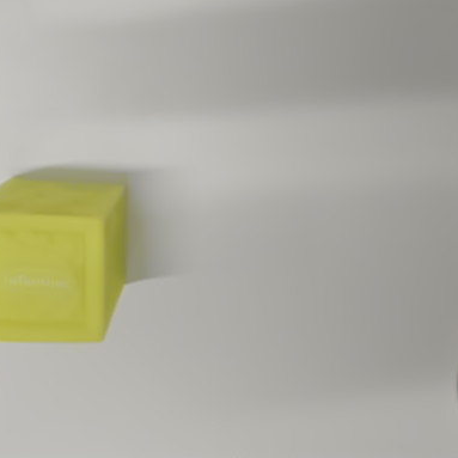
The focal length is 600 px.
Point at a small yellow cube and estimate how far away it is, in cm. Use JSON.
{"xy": [44, 239], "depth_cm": 24.6}
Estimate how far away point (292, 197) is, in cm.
29.3
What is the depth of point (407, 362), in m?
0.315
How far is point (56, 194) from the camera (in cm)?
27.1
